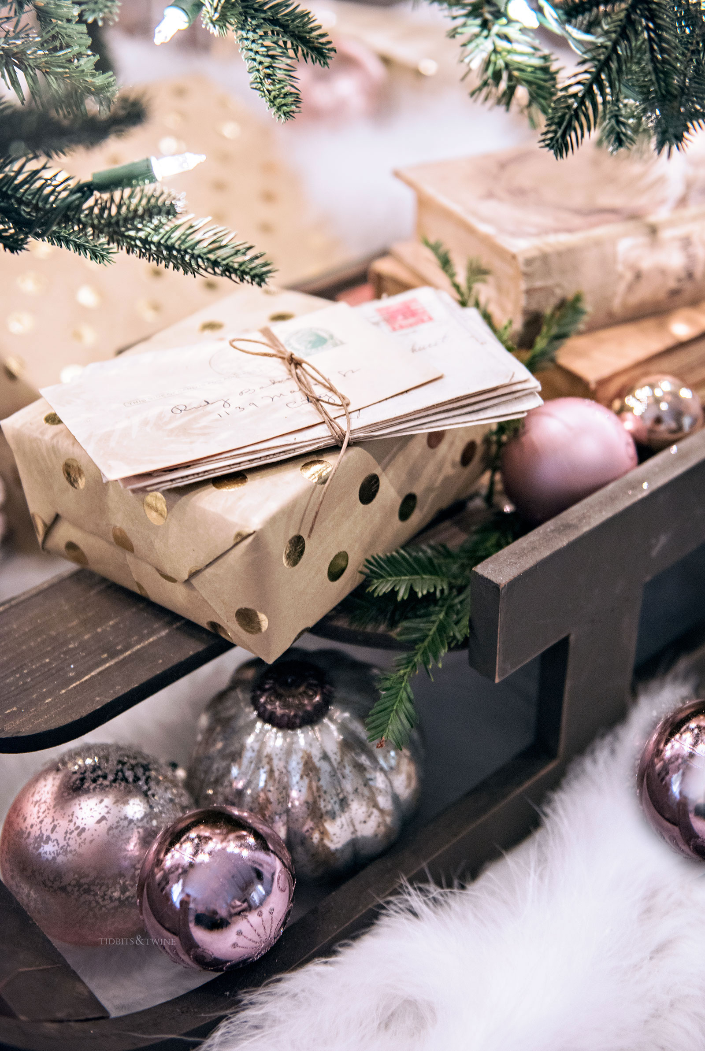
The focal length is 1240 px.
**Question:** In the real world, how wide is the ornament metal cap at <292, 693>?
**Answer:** 0.03 meters or so.

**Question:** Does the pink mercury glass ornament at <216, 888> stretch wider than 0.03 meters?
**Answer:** yes

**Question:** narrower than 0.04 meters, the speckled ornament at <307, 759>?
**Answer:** no

